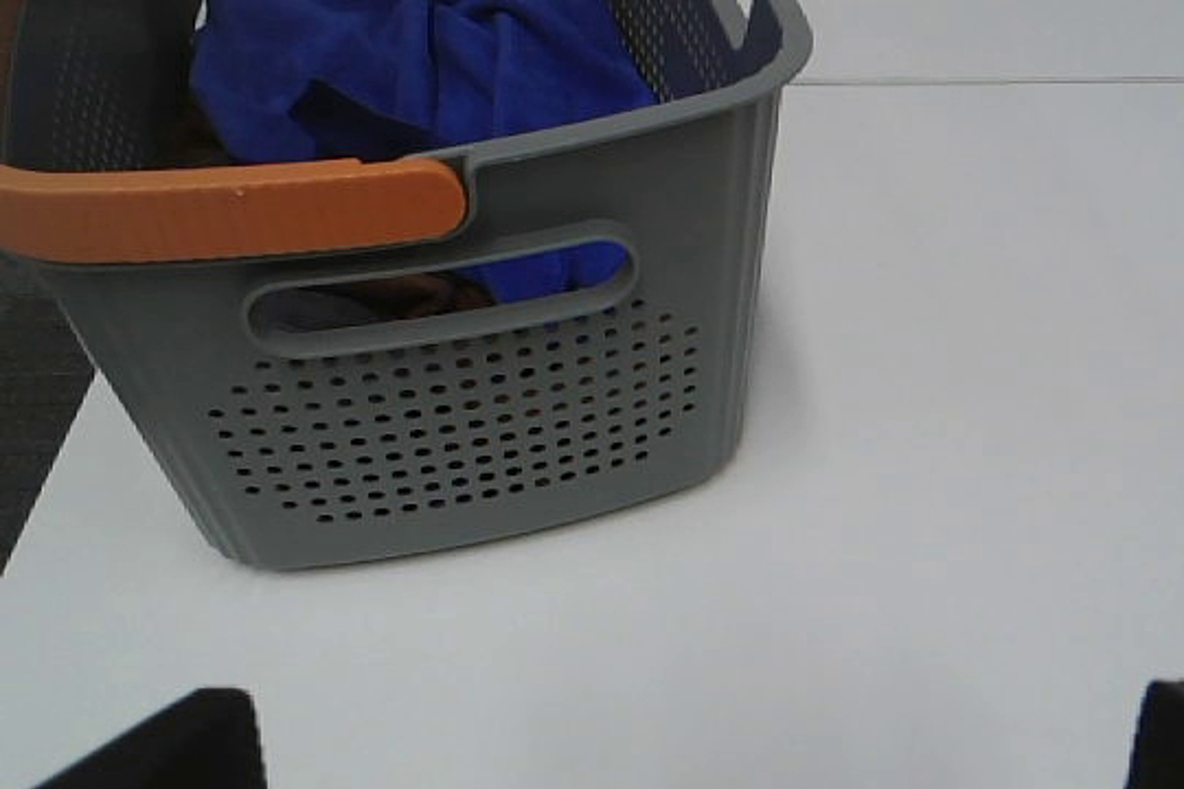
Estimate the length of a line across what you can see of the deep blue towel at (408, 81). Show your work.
True size ≈ 21.2 cm
Endpoints: (194, 81), (641, 81)
Size in the image = 641 − 194 = 447 px
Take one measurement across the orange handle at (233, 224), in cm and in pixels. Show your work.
True size ≈ 2.4 cm
Endpoints: (232, 168), (234, 258)
Size in the image = √((234 − 232)² + (258 − 168)²) = 90 px
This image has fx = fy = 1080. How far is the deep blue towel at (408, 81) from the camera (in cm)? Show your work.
Depth = focal length × true size ÷ size in the image = 1080 × 21.2 ÷ 447 = 51.2 cm
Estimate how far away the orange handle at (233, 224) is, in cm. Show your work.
Depth = focal length × true size ÷ size in the image = 1080 × 2.4 ÷ 90 = 28.8 cm
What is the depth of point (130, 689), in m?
0.407
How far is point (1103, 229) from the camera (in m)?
0.597
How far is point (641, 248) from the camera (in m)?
0.350
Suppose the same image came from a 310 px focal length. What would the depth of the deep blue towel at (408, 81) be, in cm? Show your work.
Depth = focal length × true size ÷ size in the image = 310 × 21.2 ÷ 447 = 14.7 cm
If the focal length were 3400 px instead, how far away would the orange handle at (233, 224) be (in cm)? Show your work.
Depth = focal length × true size ÷ size in the image = 3400 × 2.4 ÷ 90 = 90.7 cm
